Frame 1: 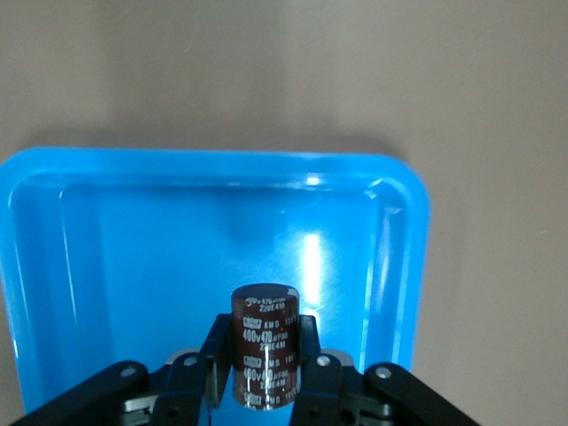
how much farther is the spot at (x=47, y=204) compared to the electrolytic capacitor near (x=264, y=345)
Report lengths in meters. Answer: 0.079
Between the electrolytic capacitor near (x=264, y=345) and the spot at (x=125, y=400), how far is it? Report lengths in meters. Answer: 0.053
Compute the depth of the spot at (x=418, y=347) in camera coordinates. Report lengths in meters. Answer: 0.265
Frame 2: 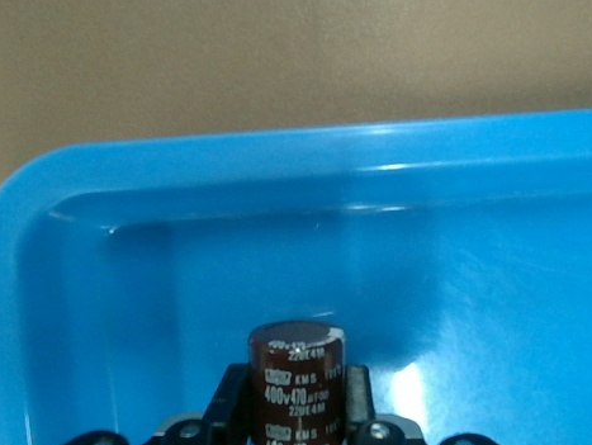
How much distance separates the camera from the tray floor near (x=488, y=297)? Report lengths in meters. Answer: 0.162
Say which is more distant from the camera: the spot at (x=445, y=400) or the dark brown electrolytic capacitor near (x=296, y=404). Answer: spot at (x=445, y=400)
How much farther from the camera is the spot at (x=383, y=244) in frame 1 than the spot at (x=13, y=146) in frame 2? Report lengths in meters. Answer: 0.063
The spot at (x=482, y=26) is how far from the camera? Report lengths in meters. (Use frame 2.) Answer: 0.160
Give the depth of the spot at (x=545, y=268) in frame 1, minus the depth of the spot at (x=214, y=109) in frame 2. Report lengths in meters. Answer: 0.086
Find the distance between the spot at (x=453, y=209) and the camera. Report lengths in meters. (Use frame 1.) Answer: 0.239
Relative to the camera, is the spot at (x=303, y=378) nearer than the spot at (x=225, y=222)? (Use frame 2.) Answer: Yes.
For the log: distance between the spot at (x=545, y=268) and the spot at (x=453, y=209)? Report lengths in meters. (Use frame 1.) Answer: 0.087
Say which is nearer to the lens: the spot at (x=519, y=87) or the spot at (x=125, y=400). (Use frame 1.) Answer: spot at (x=125, y=400)
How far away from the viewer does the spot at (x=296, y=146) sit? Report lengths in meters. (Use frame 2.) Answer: 0.133
